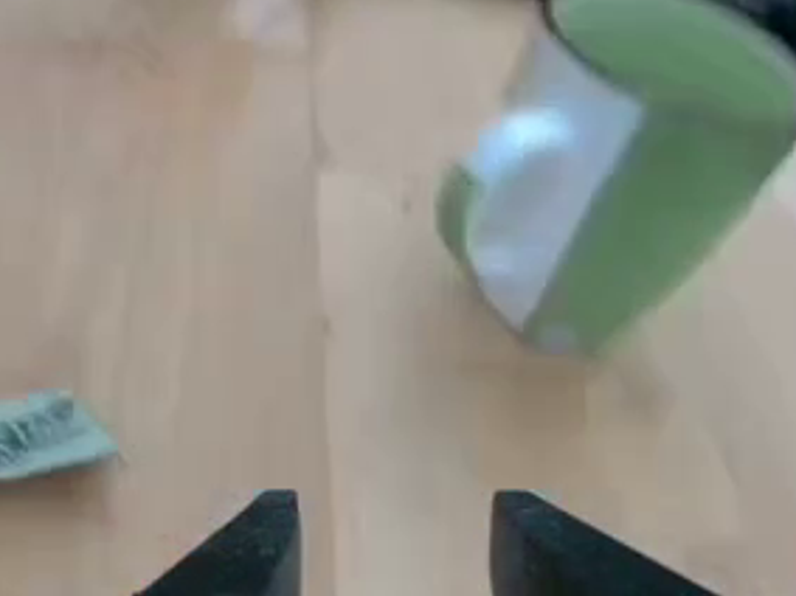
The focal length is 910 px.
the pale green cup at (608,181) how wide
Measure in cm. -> 7.9 cm
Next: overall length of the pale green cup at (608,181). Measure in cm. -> 11.8 cm
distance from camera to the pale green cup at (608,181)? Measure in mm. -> 266 mm
